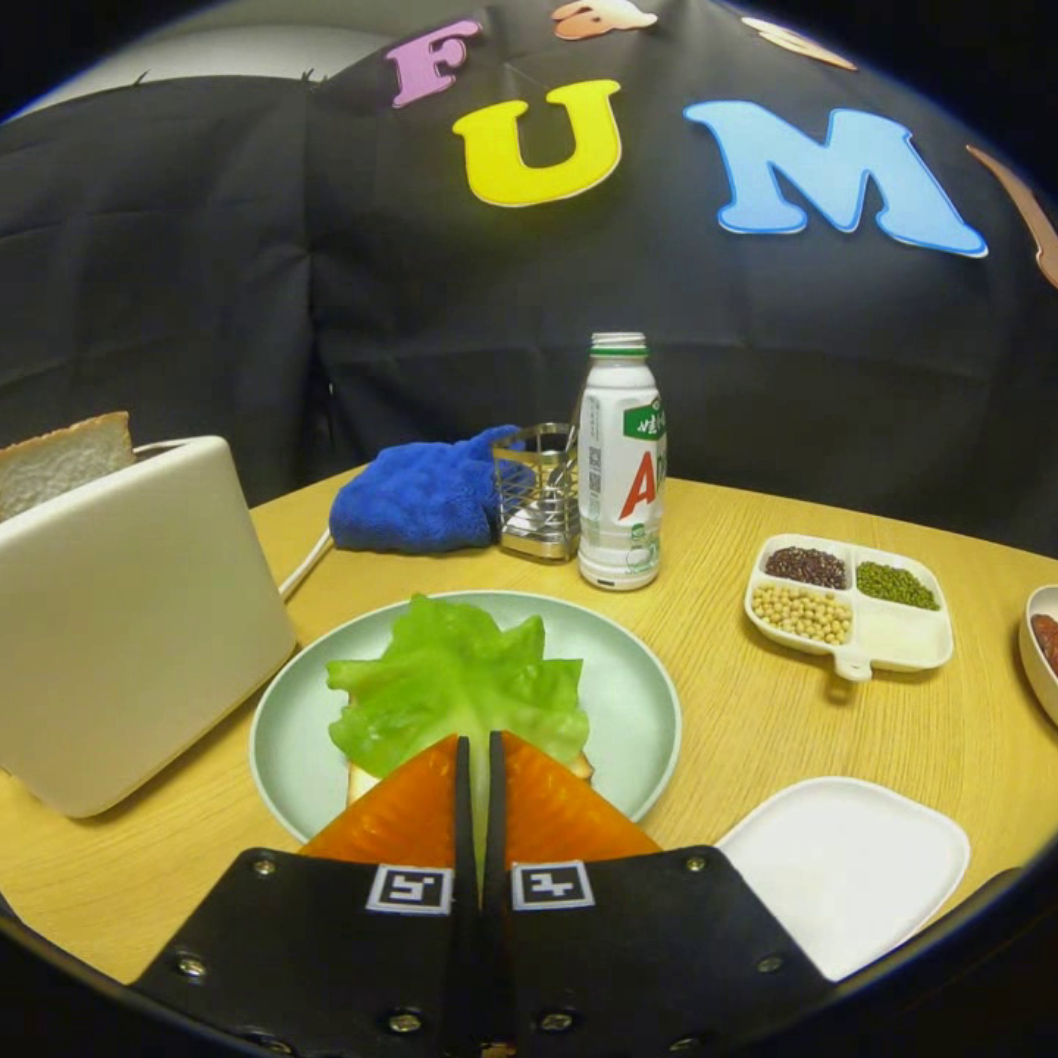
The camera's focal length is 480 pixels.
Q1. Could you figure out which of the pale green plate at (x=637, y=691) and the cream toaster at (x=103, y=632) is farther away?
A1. The pale green plate.

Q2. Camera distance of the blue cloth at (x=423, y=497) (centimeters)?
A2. 41.2 centimeters.

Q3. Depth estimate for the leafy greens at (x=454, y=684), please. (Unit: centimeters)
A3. 16.7 centimeters.

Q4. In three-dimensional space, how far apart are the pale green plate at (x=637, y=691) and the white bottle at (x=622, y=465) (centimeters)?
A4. 17.2 centimeters.

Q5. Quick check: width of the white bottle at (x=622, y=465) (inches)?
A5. 2.5 inches.

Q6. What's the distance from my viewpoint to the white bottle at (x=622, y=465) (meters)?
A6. 0.312 meters.

